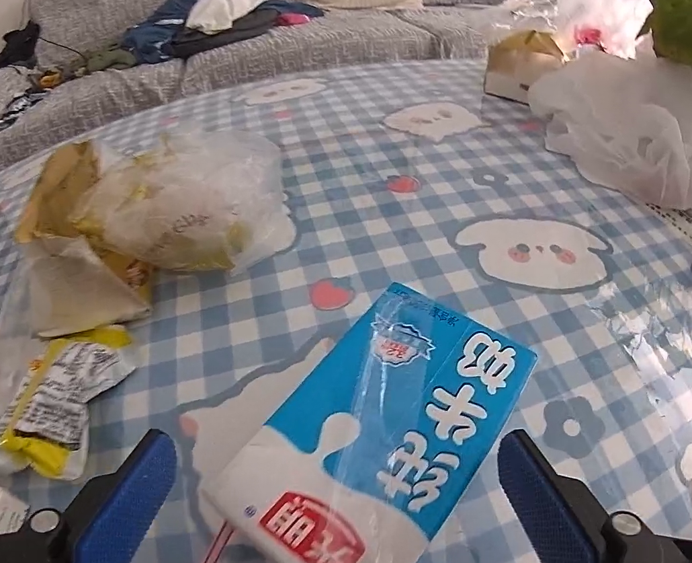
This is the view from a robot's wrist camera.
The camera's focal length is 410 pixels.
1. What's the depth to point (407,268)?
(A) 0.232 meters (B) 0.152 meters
A
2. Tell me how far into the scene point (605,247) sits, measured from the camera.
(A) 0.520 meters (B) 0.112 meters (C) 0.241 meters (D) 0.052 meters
C
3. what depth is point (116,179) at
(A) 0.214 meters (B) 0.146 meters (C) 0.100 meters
A
